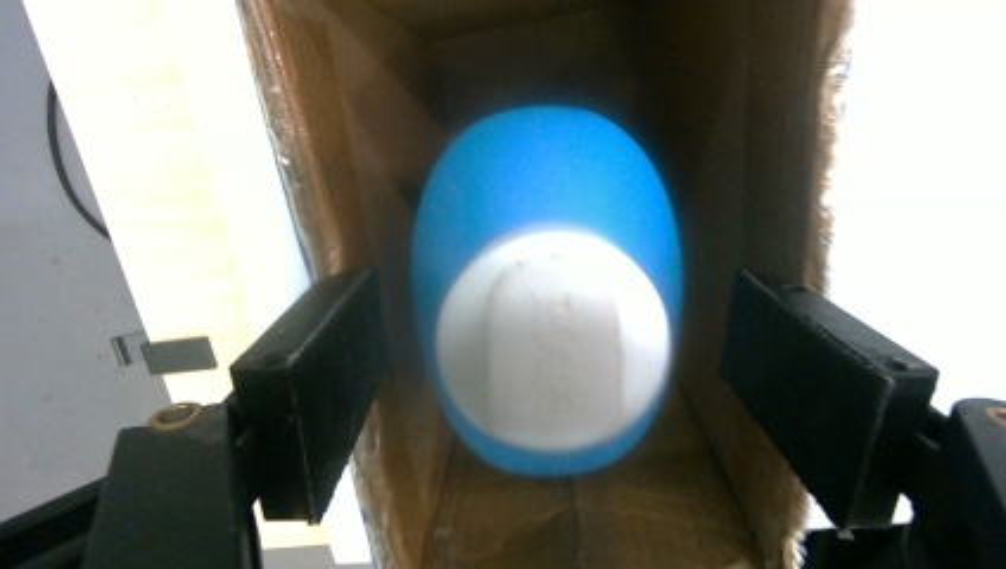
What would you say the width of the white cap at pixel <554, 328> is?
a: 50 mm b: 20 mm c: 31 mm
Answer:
c
